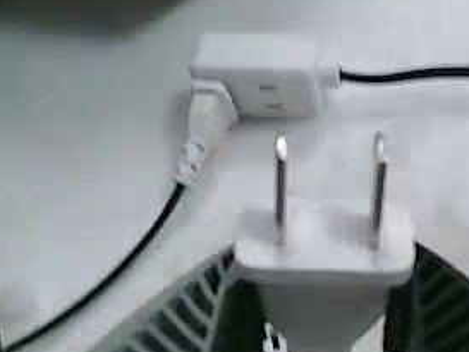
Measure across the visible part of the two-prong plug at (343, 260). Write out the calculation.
True size ≈ 2.4 cm
Endpoints: (260, 289), (413, 237)
Apparent size = √((413 - 260)² + (289 - 237)²) = 162 px
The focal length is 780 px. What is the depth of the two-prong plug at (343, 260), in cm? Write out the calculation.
Depth = focal length × true size / apparent size = 780 × 2.4 / 162 = 11.6 cm
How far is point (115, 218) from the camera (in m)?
0.258
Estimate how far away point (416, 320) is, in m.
0.105
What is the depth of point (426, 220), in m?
0.242
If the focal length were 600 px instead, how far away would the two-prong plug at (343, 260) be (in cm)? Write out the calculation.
Depth = focal length × true size / apparent size = 600 × 2.4 / 162 = 8.9 cm
